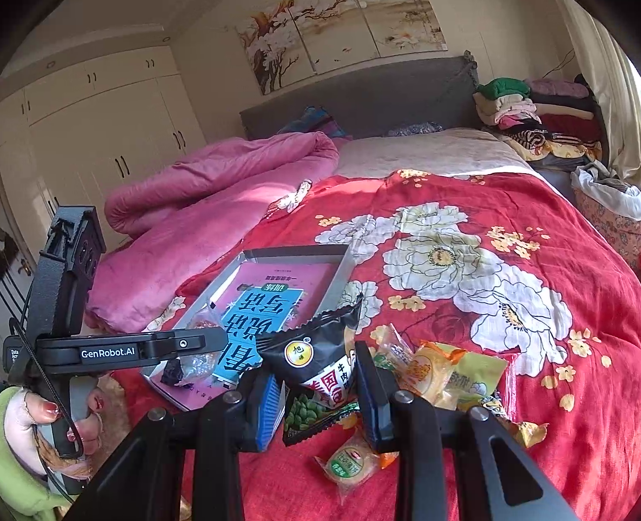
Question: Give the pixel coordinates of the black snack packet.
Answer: (318, 357)

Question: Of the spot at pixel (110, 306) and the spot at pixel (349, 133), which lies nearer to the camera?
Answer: the spot at pixel (110, 306)

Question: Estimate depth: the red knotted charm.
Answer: This photo doesn't show any red knotted charm.

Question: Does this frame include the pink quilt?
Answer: yes

